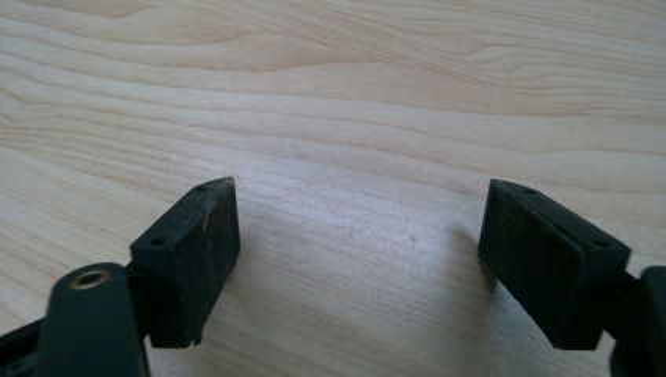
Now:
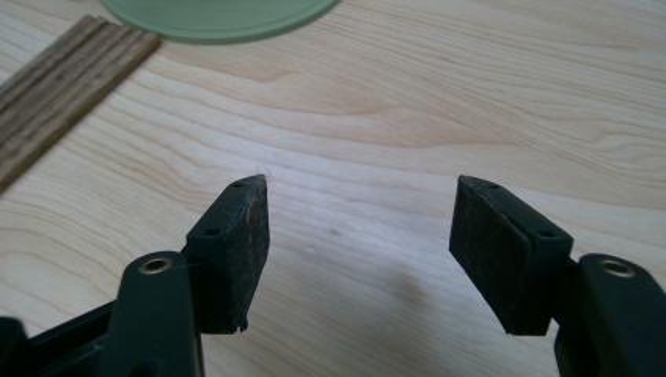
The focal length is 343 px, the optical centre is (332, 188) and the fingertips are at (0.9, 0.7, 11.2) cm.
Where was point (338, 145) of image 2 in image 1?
[184, 73]
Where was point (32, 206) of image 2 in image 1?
out of view
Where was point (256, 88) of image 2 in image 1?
[106, 24]
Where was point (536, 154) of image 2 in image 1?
[403, 69]
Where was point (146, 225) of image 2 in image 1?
out of view
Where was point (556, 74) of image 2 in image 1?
out of view
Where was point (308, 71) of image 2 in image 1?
[167, 5]
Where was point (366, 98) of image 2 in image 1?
[225, 26]
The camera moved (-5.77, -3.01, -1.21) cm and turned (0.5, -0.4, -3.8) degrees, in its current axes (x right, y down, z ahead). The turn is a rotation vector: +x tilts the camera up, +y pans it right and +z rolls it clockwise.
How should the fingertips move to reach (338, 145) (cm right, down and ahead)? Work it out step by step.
In image 1: (184, 73)
Lens distortion: small
Corrected for the turn = (184, 73) rotated by (-0.5, 0.4, 3.8) degrees = (195, 67)
Parallax in x = 195 - 338 = -143 px
Pixels from centre = 195 - 332 = -137 px
Depth = (focal length * move right - pixels from centre * move ahead) / parallax = (343 * (-5.77) - (-137) * (-1.21)) / (-143) = (-1979.11 - 165.77) / (-143) = -2144.88 / (-143) = 15.0 cm
Right of the camera = (x - centre x) * depth / focal length = (338 - 332) * 15.0 / 343 = 0.3 cm
Down from the camera = (y - centre y) * depth / focal length = (145 - 188) * 15.0 / 343 = -1.9 cm
Offset = (right, down, depth) - fingertips = (0.3, -1.9, 15.0) - (0.9, 0.7, 11.2) = (-0.6, -2.6, 3.8) cm
If I closed now, would that point be between the fingertips? no
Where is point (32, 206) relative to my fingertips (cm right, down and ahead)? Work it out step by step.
In image 1: out of view, so can't triangulate
Depth by eye ~ 13.1 cm
Right of the camera = (x - centre x) * depth / focal length = (32 - 332) * 13.1 / 343 = -11.5 cm
Down from the camera = (y - centre y) * depth / focal length = (206 - 188) * 13.1 / 343 = 0.7 cm
Offset = (right, down, depth) - fingertips = (-11.5, 0.7, 13.1) - (0.9, 0.7, 11.2) = (-12.4, 0.0, 1.9) cm
If I closed now, would that point be between the fingertips? no
